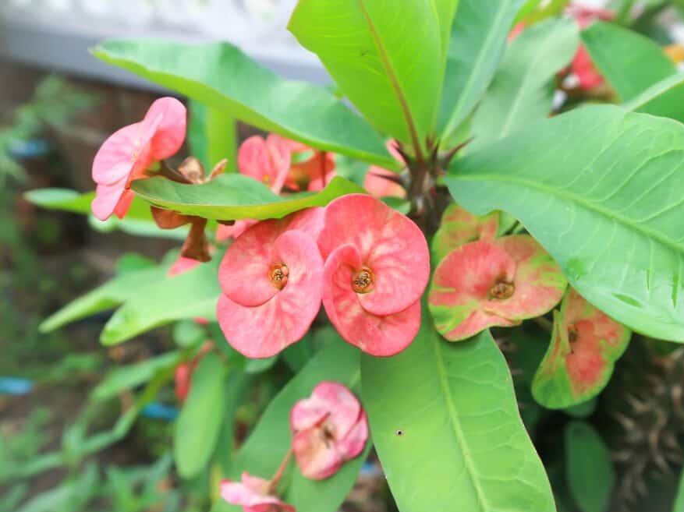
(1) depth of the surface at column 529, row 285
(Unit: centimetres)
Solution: approx. 23.1 centimetres
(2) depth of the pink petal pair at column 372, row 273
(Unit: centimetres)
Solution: approx. 22.1 centimetres
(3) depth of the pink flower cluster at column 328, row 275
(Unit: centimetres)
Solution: approx. 20.6 centimetres
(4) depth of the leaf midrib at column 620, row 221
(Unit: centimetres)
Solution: approx. 21.8 centimetres
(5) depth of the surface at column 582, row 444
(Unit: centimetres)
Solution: approx. 32.9 centimetres
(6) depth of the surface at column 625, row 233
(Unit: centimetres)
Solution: approx. 21.6 centimetres
